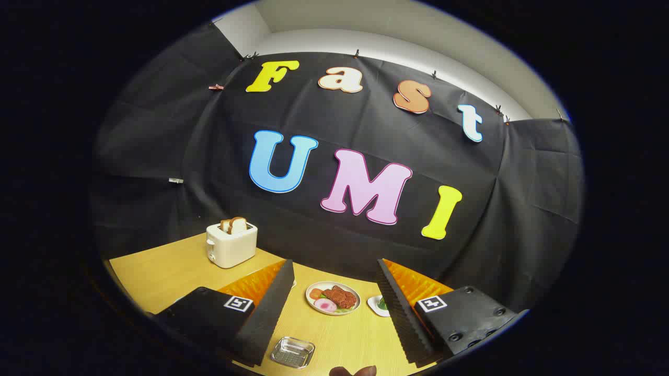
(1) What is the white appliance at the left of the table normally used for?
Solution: It is used for browning slices of bread.
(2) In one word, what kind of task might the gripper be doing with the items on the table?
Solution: Serving
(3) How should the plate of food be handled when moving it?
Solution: Keep it level and grip it by the rim so the food doesn't slide off.
(4) Does the gap between the lens and the white toaster at <231, 244> exceed 0.2 m?
Solution: yes
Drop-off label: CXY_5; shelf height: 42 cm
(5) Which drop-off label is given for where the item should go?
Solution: CXY_5
